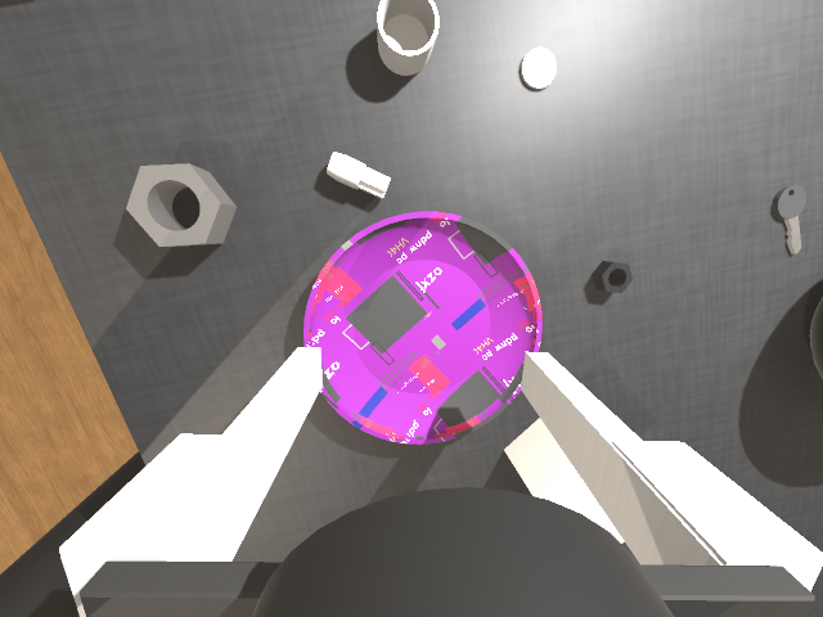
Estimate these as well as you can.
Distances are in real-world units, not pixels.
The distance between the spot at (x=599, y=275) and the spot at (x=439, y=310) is 10.6 centimeters.
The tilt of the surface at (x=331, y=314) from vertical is 61°.
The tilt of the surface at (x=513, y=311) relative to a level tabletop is 28°.
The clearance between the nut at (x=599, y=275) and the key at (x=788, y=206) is 11.5 centimeters.
